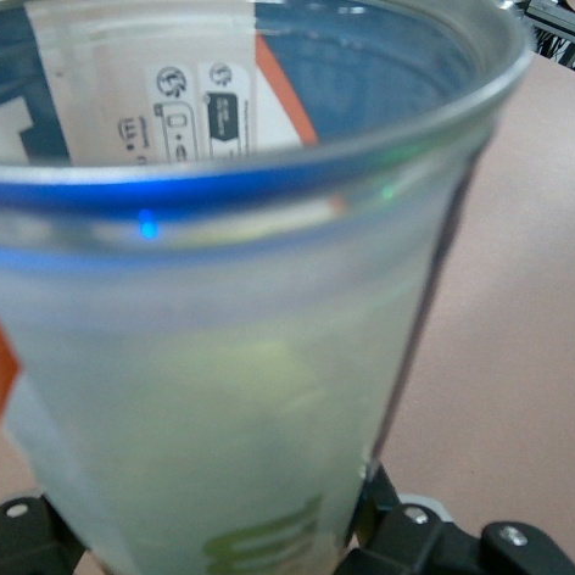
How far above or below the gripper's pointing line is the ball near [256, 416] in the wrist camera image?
up by 46 millimeters
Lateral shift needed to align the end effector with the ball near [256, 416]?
right by 10 millimeters
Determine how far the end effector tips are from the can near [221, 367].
92 millimeters
